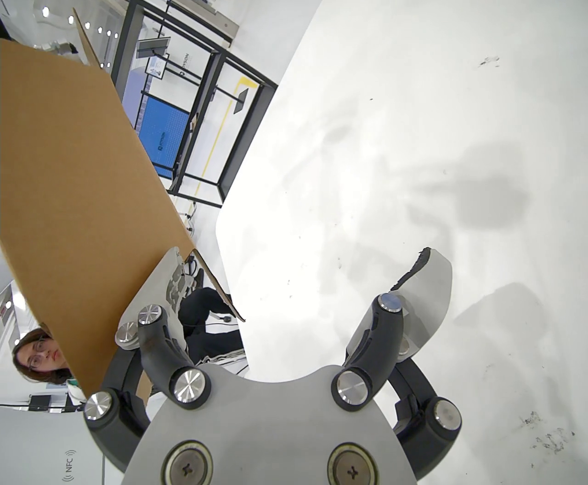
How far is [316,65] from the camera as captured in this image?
13.70 inches

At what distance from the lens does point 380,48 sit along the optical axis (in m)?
0.246

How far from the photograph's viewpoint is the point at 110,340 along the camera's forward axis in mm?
101

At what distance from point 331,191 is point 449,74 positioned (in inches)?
6.42

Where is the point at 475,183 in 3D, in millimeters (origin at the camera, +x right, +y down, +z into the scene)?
(151, -44, 154)

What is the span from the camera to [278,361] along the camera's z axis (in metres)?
0.315

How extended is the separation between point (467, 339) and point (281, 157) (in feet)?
1.174

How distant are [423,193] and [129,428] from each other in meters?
0.234

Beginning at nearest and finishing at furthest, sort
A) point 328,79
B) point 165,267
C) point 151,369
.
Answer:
point 151,369 → point 165,267 → point 328,79

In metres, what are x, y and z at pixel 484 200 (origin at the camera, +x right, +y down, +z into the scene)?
(0.153, -0.031, 0.149)

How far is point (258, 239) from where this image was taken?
1.391 feet

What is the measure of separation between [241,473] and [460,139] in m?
0.240

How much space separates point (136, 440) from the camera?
0.202 ft

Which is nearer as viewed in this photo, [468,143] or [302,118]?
[468,143]

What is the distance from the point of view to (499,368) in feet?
0.417

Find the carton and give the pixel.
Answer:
(78, 184)

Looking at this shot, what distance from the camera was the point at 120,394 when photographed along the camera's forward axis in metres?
0.072

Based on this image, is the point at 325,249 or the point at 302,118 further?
the point at 302,118
